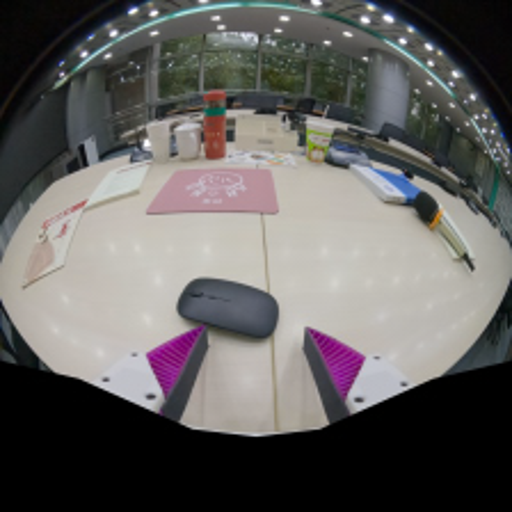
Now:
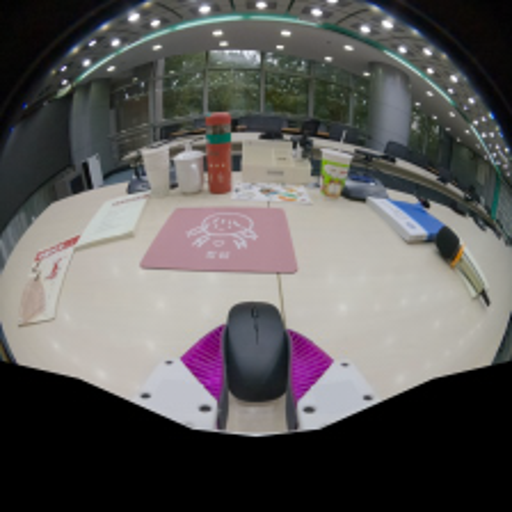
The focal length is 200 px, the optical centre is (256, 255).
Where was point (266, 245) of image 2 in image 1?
[253, 194]
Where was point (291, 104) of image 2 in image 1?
[288, 83]
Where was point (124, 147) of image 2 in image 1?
[119, 128]
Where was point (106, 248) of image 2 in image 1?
[114, 204]
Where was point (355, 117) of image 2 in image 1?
[353, 99]
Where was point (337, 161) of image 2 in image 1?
[319, 130]
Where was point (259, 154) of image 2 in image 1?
[251, 125]
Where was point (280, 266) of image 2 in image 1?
[263, 208]
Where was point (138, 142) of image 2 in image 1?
[133, 122]
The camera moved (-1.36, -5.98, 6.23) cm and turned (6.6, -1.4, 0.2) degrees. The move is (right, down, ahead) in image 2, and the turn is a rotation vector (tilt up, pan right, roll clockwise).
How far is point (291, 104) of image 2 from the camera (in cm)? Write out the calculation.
In image 1: (288, 83)
Lens distortion: too large to triangulate
Estimated depth ~ 386.8 cm
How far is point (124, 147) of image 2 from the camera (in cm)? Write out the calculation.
In image 1: (119, 128)
Lens distortion: too large to triangulate
Estimated depth ~ 392.1 cm
